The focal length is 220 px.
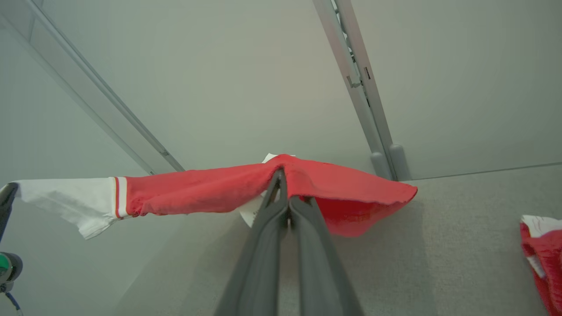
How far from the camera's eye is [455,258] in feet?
0.832

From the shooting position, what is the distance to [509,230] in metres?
0.250

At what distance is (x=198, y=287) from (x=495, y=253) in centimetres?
46.1

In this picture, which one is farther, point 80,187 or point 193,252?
point 193,252

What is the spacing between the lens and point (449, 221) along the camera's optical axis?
0.296 metres

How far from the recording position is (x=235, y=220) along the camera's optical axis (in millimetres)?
524

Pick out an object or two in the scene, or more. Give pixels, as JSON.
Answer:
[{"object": "grey metal post", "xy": [351, 75]}, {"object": "garment", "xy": [197, 188]}]

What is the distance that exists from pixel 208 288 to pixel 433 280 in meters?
0.358

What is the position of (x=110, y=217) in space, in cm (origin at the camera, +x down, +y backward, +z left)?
(7.3, -25.9, 20.8)

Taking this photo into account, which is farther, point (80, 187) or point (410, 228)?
point (410, 228)

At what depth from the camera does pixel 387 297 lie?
0.253 m

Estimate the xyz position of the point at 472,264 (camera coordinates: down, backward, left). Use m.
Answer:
(0.125, -0.240, -0.226)

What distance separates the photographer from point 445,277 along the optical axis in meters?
0.243

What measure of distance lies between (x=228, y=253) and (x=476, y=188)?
0.450 m

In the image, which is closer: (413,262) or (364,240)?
(413,262)

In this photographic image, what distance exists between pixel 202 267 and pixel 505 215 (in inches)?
20.20

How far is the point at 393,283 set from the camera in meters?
0.263

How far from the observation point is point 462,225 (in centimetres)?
28.3
